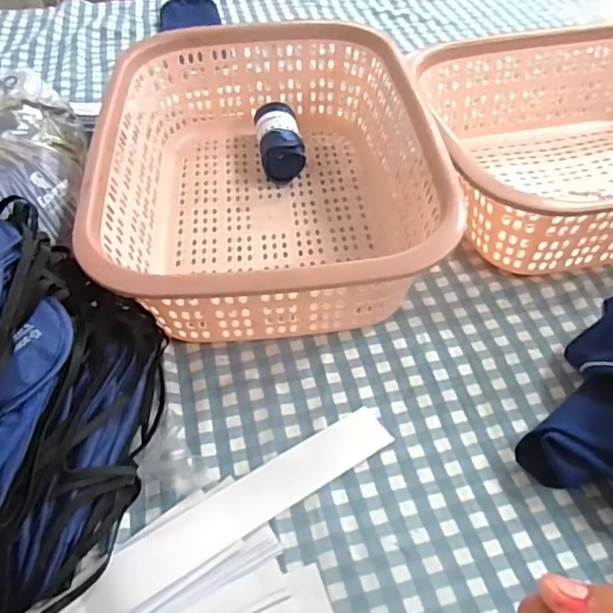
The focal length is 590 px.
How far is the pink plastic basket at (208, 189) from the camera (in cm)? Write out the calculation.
Edges: (77, 202), (464, 202)
Actual span: about 35.3 cm
Span in the image = 464 - 77 = 387 px
Distance from the camera = focal length * actual span / span in the image = 590 * 35.3 / 387 = 53.8 cm
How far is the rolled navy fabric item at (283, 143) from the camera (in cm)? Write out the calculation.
Edges: (273, 102), (288, 183)
Actual span: about 8.7 cm
Span in the image = sqrt((288 - 273)^2 + (183 - 102)^2) = 82 px
Distance from the camera = focal length * actual span / span in the image = 590 * 8.7 / 82 = 62.6 cm
